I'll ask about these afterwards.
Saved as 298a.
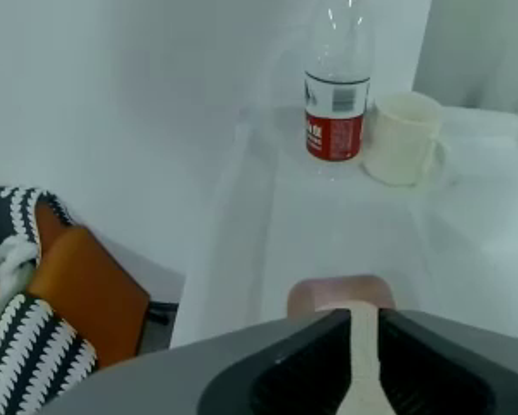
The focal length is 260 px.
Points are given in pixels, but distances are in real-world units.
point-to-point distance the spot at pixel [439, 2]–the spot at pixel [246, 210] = 0.492 metres
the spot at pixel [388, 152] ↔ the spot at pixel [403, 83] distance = 0.135 metres
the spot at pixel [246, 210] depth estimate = 0.297 metres
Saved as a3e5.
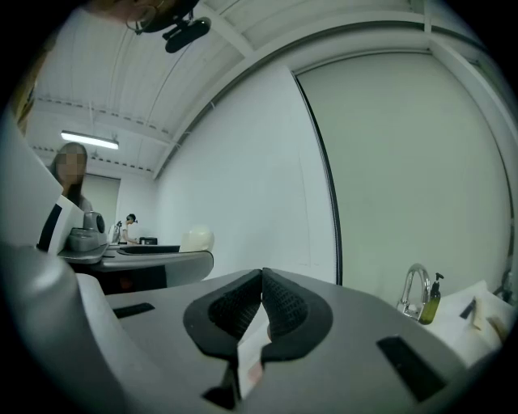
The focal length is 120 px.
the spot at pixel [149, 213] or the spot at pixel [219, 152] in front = the spot at pixel [219, 152]
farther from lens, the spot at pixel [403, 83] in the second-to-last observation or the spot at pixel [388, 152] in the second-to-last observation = the spot at pixel [403, 83] in the second-to-last observation
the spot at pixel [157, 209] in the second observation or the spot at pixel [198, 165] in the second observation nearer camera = the spot at pixel [198, 165] in the second observation
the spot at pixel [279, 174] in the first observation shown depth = 0.322 metres
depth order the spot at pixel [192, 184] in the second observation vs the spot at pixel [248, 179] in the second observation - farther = the spot at pixel [192, 184] in the second observation
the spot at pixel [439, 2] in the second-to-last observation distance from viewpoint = 0.308 metres
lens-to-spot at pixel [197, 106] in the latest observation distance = 1.244 metres
